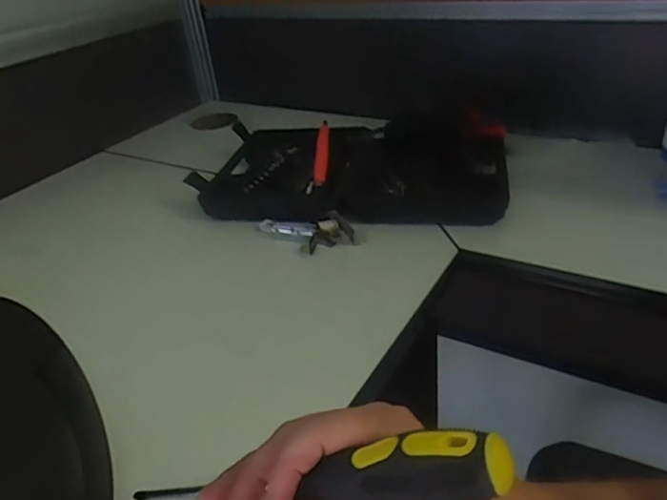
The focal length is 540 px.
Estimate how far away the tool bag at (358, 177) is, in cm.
64.7
